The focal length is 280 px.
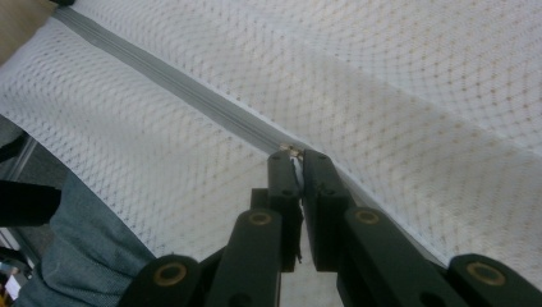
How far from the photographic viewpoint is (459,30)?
143 millimetres

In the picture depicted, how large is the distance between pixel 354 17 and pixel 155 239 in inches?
7.06

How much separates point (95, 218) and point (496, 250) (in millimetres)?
284

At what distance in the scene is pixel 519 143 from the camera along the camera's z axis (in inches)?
5.17

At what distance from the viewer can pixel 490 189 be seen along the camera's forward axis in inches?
5.25

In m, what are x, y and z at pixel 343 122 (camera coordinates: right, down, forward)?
(0.040, -0.017, 0.152)

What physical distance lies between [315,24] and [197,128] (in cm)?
9.6

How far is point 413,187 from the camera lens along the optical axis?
0.132m

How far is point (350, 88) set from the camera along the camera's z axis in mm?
156

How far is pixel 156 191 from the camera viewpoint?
0.178 m

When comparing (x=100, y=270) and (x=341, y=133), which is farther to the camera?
(x=100, y=270)

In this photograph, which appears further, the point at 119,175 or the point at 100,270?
the point at 100,270

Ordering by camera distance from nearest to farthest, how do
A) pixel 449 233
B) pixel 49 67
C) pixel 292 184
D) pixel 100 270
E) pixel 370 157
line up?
pixel 292 184 < pixel 449 233 < pixel 370 157 < pixel 49 67 < pixel 100 270

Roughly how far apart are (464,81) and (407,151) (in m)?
0.049

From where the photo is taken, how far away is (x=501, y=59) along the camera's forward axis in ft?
0.446

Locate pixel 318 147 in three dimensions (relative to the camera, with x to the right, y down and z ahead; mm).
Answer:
(27, -3, 156)

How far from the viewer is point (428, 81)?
0.147 m

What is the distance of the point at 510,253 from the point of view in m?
0.108

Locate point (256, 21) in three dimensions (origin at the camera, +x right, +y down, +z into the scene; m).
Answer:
(-0.009, -0.084, 0.176)

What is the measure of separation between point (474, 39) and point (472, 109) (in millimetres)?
36

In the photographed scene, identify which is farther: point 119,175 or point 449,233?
point 119,175

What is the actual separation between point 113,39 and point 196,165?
126mm

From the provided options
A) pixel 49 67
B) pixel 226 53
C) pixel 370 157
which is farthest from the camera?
pixel 49 67
